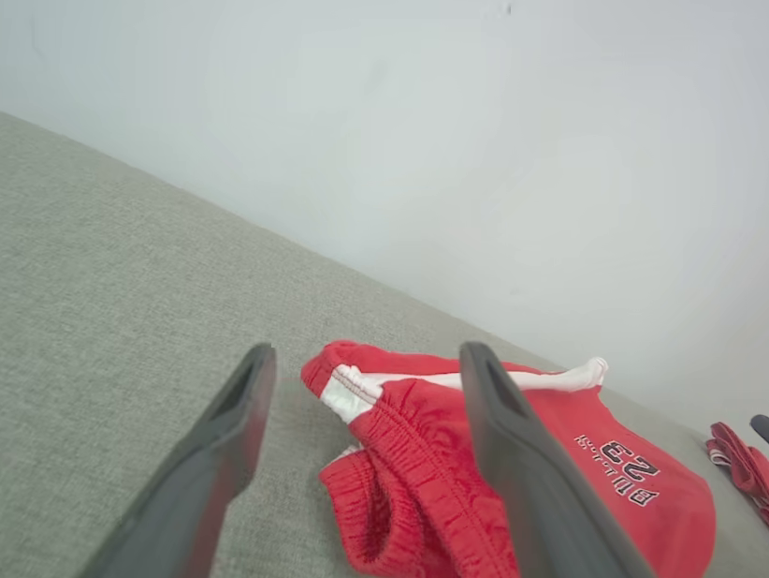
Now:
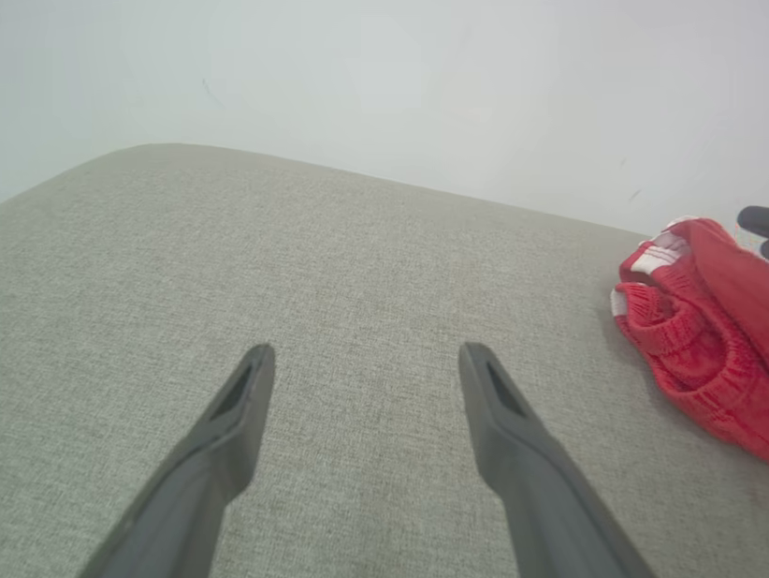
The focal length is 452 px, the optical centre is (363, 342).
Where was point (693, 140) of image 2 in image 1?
[577, 254]
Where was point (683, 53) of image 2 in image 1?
[587, 169]
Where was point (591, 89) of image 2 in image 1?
[495, 178]
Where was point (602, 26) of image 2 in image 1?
[520, 117]
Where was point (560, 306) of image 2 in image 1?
hidden
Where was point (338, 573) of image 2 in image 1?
out of view
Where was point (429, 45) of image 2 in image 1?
[335, 74]
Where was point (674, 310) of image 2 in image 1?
hidden
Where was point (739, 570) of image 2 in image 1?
out of view
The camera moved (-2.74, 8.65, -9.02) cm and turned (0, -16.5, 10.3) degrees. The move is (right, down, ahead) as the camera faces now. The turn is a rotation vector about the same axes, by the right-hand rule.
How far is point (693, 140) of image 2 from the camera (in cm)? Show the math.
Match in image 1: (577, 254)
Lens distortion: too large to triangulate
Depth by eye: about 55.6 cm
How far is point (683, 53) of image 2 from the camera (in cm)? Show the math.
Match in image 1: (587, 169)
Lens distortion: too large to triangulate
Depth by eye: about 50.5 cm
